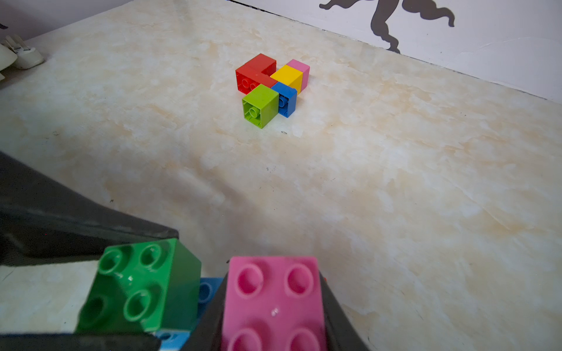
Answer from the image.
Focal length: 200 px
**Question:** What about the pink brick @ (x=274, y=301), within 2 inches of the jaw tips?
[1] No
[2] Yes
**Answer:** [2]

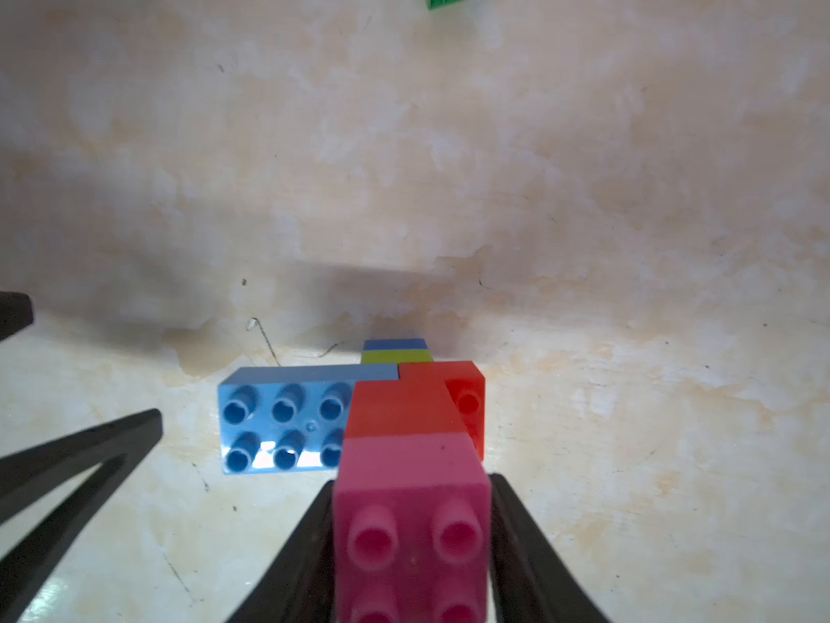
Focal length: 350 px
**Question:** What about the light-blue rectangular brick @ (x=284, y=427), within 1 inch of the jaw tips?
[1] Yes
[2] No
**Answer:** [2]

